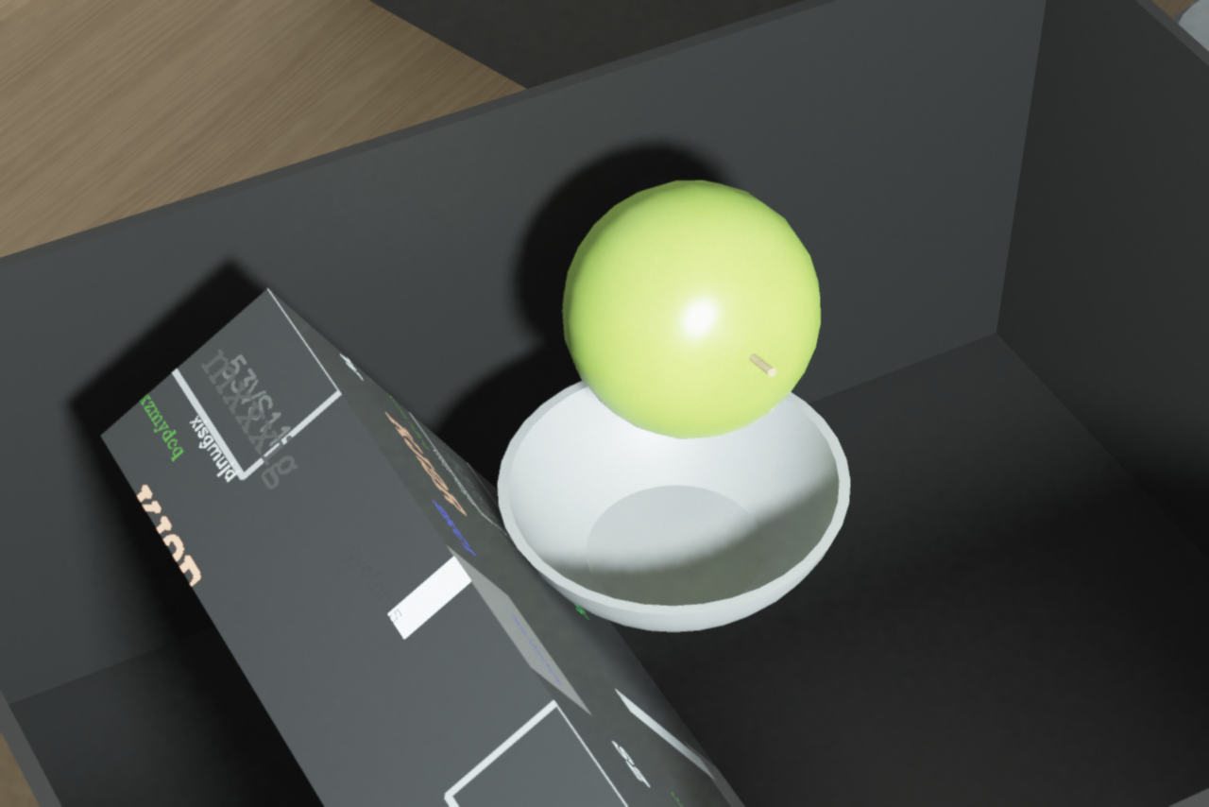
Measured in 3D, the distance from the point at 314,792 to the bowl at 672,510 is 13.4 cm.
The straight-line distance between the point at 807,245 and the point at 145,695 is 25.0 cm.
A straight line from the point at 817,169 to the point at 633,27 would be 16.0 cm long.
